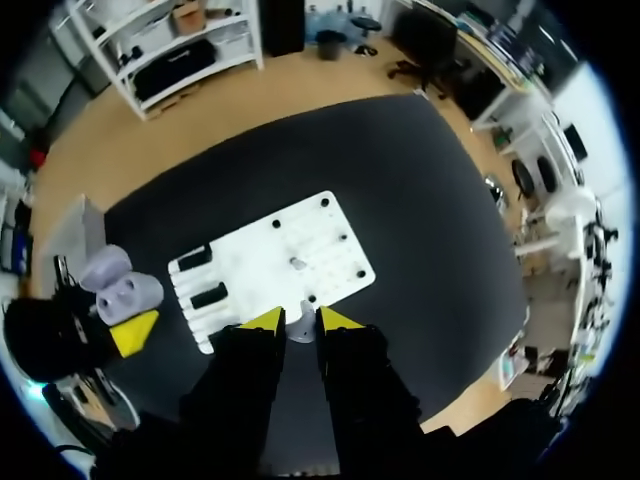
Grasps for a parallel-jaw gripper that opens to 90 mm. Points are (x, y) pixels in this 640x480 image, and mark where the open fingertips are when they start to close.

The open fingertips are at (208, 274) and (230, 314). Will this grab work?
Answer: Yes

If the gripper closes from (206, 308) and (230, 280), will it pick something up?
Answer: No

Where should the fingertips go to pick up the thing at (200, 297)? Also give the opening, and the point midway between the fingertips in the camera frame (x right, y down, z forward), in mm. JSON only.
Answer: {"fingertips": [[209, 283], [220, 309]], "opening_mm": 42, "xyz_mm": [-138, 95, 285]}

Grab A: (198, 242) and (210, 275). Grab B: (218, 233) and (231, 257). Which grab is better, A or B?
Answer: A

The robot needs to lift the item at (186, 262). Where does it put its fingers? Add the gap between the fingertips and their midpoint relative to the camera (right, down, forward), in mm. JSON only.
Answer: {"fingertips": [[194, 249], [204, 273]], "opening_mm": 41, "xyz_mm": [-166, 43, 294]}

